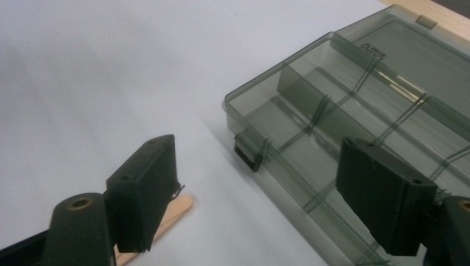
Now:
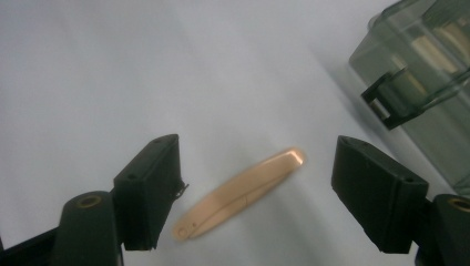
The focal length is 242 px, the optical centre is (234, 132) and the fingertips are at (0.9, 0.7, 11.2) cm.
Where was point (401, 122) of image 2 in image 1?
[259, 164]
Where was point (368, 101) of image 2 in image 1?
[239, 153]
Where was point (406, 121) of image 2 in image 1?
[260, 163]
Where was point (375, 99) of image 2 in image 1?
[240, 151]
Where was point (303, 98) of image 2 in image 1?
[195, 156]
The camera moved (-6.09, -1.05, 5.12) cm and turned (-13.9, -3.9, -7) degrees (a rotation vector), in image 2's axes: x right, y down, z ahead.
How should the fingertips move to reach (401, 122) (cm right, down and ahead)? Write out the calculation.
In image 1: (259, 164)
Lens distortion: small
With the camera's turn undone = (259, 164) rotated by (13.9, 3.9, 7) degrees = (275, 109)
Disparity in x = 275 - 401 = -126 px
Pixels from centre = 275 - 234 = 41 px
Depth = (focal length * move right - pixels from centre * move ahead) / disparity = (242 * (-6.09) - 41 * 5.12) / (-126) = (-1473.78 - 209.92) / (-126) = -1683.7 / (-126) = 13.4 cm
Right of the camera = (x - centre x) * depth / focal length = (401 - 234) * 13.4 / 242 = 9.2 cm
Down from the camera = (y - centre y) * depth / focal length = (122 - 132) * 13.4 / 242 = -0.6 cm
Offset = (right, down, depth) - fingertips = (9.2, -0.6, 13.4) - (0.9, 0.7, 11.2) = (8.3, -1.3, 2.2) cm
If I closed now, would that point be between the fingertips? no
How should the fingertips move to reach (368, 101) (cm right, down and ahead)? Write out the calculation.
In image 1: (239, 153)
Lens distortion: small
With the camera's turn undone = (239, 153) rotated by (13.9, 3.9, 7) degrees = (257, 96)
Disparity in x = 257 - 368 = -111 px
Pixels from centre = 257 - 234 = 23 px
Depth = (focal length * move right - pixels from centre * move ahead) / disparity = (242 * (-6.09) - 23 * 5.12) / (-111) = (-1473.78 - 117.76) / (-111) = -1591.54 / (-111) = 14.3 cm
Right of the camera = (x - centre x) * depth / focal length = (368 - 234) * 14.3 / 242 = 7.9 cm
Down from the camera = (y - centre y) * depth / focal length = (101 - 132) * 14.3 / 242 = -1.8 cm
Offset = (right, down, depth) - fingertips = (7.9, -1.8, 14.3) - (0.9, 0.7, 11.2) = (7.0, -2.5, 3.1) cm
If I closed now, would that point be between the fingertips? no
